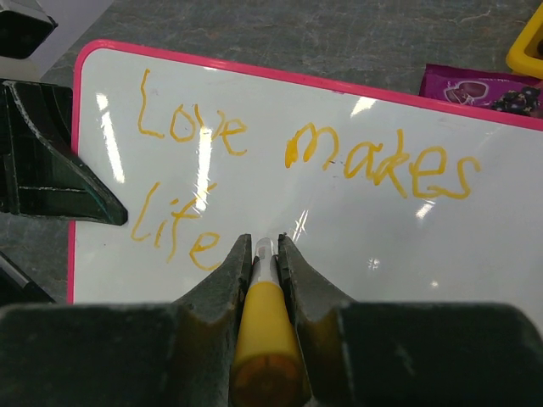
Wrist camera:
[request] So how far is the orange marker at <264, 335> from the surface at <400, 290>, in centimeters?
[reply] 16 centimeters
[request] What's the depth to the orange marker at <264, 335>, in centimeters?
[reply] 7 centimeters
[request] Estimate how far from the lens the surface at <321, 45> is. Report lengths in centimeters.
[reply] 47 centimeters
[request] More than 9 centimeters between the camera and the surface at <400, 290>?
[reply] yep
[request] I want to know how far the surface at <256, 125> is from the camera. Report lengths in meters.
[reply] 0.22 meters
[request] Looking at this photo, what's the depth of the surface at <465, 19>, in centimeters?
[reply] 44 centimeters
